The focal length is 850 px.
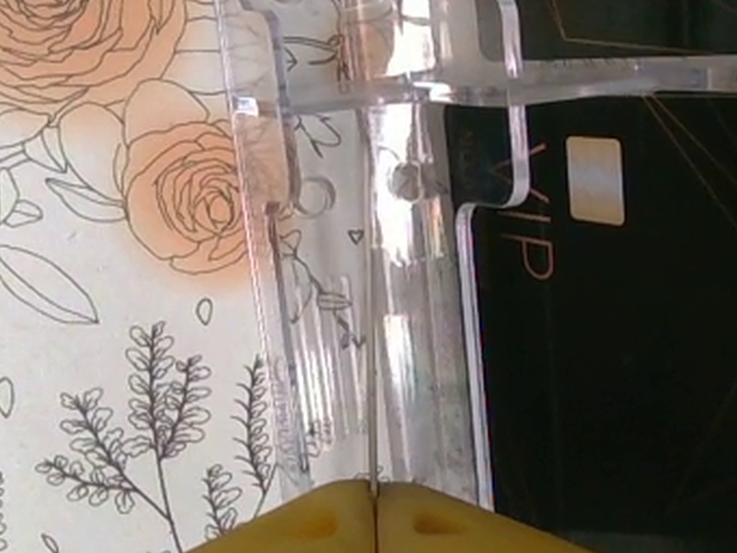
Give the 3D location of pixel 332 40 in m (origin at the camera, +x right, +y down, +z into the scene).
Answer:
(-0.006, -0.041, 0.142)

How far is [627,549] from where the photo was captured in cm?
11.6

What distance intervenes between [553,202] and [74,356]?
0.285 ft

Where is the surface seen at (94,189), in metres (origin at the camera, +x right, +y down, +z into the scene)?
(-0.046, -0.015, 0.141)

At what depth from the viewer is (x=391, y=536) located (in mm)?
79

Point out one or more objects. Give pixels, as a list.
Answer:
- clear rack (315,7)

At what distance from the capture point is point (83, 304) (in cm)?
14.6

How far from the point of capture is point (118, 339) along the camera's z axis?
14.8cm

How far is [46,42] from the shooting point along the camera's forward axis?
133 millimetres

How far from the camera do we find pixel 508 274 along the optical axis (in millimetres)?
120

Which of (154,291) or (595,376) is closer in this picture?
(595,376)

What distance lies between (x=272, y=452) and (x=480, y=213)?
0.066 m

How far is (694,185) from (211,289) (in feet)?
0.281

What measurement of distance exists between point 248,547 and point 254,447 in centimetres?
8.2

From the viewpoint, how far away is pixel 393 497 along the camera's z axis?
8.7 centimetres

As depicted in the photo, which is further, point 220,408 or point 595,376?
point 220,408

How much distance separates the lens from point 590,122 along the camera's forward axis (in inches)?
4.07

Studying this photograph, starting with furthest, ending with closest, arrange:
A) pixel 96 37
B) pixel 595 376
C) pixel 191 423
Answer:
pixel 191 423
pixel 96 37
pixel 595 376
